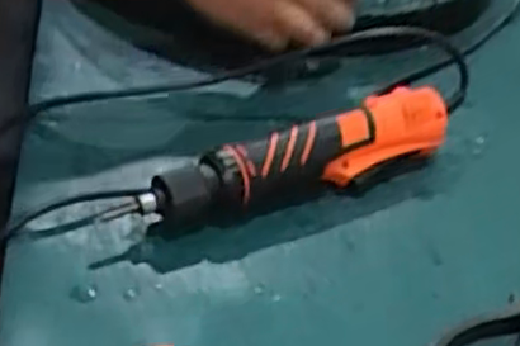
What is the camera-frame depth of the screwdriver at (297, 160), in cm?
60.1
